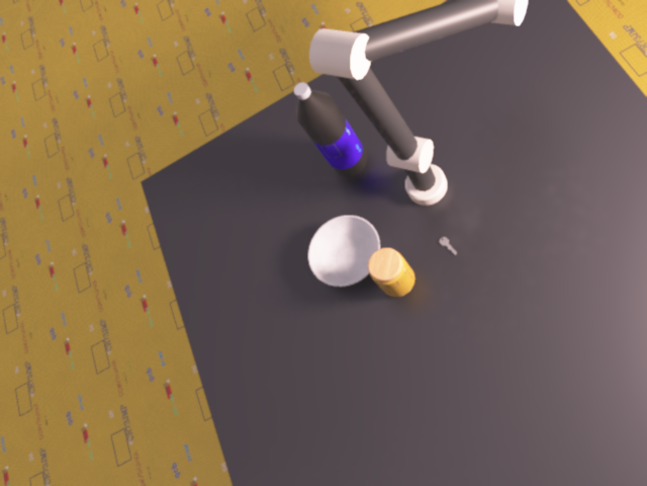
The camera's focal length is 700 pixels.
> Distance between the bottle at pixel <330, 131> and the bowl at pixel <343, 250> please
0.9 feet.
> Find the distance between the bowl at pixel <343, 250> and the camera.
5.2 feet.
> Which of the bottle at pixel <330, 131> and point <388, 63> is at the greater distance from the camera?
Point <388, 63>.
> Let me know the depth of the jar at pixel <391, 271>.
4.6 feet.
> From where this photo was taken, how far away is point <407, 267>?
4.8 feet.
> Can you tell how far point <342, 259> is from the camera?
5.2 feet.
